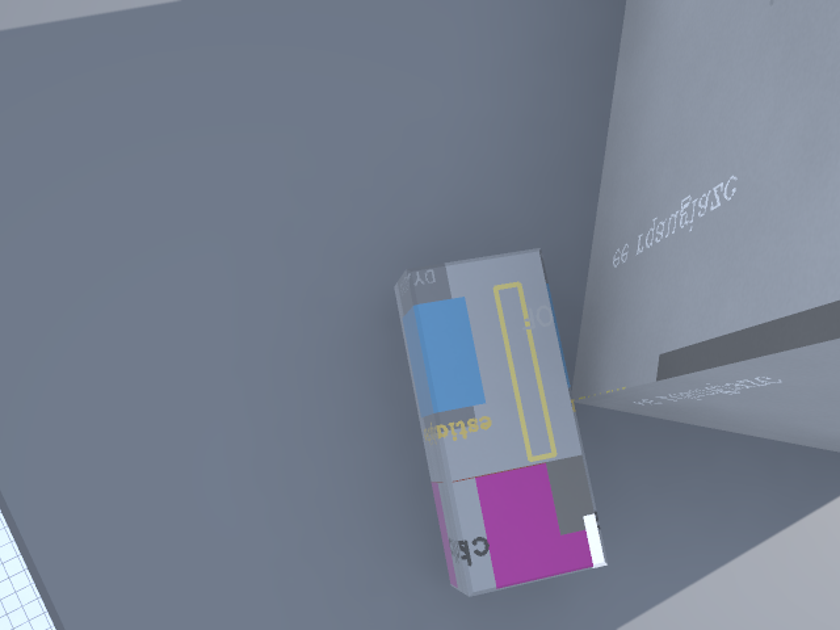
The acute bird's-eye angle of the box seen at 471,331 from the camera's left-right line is 79 deg.
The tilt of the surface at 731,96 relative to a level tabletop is 90 deg.
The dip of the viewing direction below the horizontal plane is 77 deg.
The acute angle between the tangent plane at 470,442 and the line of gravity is 90 deg.
